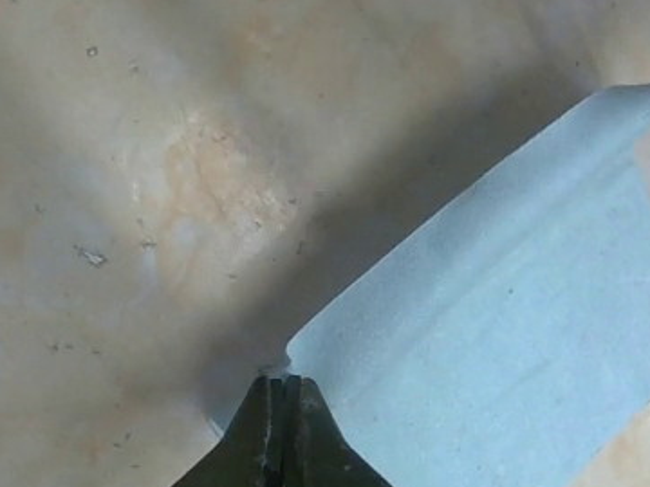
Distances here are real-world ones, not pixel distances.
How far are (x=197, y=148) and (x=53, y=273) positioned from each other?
0.129ft

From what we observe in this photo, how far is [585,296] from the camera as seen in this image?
221 mm

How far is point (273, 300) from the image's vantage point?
175 mm

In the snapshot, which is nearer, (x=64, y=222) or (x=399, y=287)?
(x=64, y=222)

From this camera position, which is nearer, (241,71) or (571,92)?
(241,71)

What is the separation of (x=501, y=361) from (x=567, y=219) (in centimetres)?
4.3

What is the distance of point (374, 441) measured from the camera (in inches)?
7.44

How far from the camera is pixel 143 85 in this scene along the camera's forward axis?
0.158 meters

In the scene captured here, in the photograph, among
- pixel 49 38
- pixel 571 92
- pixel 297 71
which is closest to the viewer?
pixel 49 38

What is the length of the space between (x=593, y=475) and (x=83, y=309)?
15.7 centimetres

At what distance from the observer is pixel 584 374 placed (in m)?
0.223

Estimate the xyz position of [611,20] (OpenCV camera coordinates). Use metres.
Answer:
(0.077, -0.060, 0.219)

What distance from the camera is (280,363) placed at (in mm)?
176

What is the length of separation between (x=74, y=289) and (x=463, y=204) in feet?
0.291

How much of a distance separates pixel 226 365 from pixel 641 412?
136mm

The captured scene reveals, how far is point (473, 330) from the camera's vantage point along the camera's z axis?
0.202 metres

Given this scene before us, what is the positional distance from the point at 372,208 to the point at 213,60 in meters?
0.050

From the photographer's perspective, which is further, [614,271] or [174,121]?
[614,271]

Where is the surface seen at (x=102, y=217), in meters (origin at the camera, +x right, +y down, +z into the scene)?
(-0.045, -0.005, 0.155)

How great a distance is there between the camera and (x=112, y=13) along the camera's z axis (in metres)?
0.155

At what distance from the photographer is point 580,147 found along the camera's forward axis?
190 millimetres

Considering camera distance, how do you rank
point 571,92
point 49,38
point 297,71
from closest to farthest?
point 49,38 < point 297,71 < point 571,92

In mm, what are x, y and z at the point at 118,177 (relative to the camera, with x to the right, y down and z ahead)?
(-42, -13, 157)
